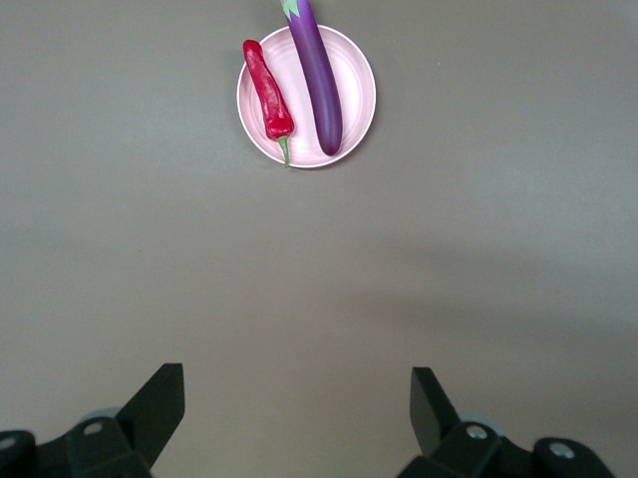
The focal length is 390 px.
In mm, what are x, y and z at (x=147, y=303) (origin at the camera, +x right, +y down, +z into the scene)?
(-285, 98, 626)

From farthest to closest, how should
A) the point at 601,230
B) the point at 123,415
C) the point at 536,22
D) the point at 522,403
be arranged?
the point at 522,403 > the point at 601,230 > the point at 536,22 > the point at 123,415

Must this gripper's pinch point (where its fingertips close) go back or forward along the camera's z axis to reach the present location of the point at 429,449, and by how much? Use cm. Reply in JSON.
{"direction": "back", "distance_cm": 4.8}

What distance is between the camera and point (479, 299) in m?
0.61

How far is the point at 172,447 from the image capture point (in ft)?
2.17

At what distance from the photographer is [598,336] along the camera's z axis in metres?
0.61

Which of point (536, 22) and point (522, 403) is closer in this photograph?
point (536, 22)

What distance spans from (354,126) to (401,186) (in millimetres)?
114

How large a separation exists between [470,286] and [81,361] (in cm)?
65.2

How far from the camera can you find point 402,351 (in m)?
0.62

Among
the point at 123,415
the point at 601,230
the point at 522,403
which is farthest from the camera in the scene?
the point at 522,403

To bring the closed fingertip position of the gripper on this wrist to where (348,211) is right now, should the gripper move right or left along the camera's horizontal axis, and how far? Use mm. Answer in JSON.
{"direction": "right", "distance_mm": 51}

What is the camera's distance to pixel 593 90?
0.56 metres

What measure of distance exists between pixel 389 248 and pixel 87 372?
0.55 metres

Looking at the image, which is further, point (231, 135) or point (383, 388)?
point (383, 388)

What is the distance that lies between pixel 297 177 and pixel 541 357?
1.588 ft

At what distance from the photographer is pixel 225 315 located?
625 millimetres

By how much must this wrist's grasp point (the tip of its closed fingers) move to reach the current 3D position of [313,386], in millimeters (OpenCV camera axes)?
(-4, 175, 472)

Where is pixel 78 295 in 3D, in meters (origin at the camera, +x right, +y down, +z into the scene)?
(-0.400, 0.085, 0.628)

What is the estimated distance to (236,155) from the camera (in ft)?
1.94

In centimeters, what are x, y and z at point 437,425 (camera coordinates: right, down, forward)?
(3.4, 5.5, 11.5)

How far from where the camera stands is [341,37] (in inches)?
21.15

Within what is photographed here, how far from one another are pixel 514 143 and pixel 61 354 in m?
0.80

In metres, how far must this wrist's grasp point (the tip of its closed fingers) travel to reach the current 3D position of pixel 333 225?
0.45

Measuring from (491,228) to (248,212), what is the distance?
37.7 centimetres

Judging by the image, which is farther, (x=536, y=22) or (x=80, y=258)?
(x=80, y=258)

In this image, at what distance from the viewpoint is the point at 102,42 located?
0.57 meters
